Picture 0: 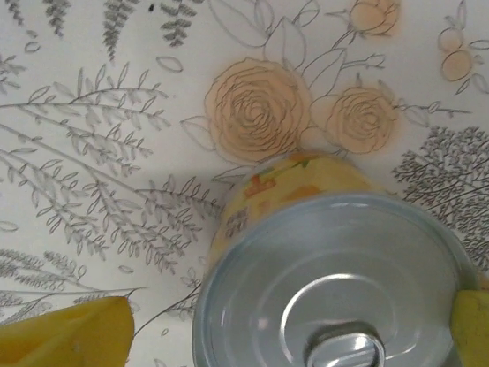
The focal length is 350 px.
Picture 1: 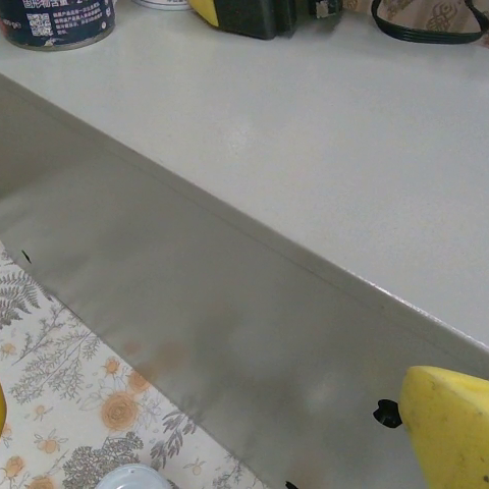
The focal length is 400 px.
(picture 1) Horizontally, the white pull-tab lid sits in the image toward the left.
